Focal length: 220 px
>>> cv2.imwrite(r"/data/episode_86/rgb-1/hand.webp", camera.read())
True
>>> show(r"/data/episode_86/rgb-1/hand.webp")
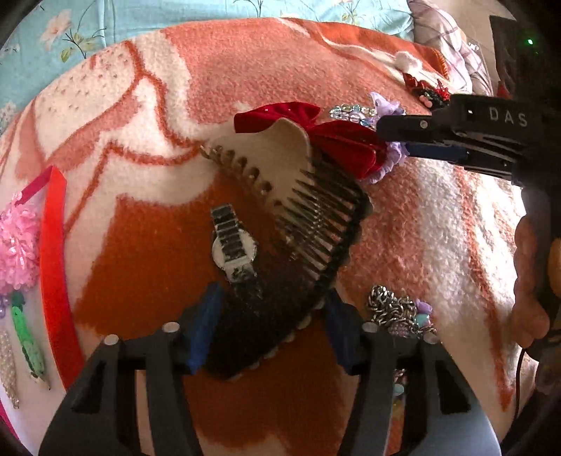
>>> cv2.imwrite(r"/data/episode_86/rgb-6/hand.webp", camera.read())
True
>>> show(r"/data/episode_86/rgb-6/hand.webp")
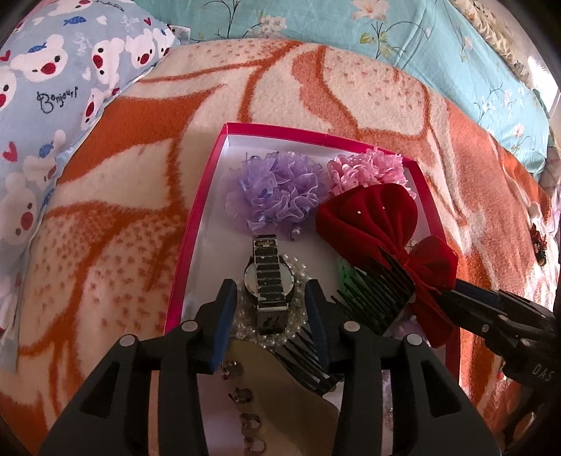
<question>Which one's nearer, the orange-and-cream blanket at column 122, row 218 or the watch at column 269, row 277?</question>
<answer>the watch</answer>
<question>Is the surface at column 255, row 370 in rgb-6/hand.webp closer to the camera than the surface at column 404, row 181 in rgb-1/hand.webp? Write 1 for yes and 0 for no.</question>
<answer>1</answer>
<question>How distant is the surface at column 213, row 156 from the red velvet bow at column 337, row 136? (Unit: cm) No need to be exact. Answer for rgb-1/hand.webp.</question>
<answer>about 10 cm</answer>
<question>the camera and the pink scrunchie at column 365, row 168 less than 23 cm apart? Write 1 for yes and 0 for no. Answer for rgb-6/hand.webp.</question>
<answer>1</answer>
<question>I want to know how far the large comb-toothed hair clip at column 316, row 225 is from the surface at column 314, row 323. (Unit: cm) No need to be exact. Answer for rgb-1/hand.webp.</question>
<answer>about 6 cm</answer>
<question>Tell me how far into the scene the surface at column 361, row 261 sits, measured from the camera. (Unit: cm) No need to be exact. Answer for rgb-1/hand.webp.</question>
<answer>about 12 cm</answer>
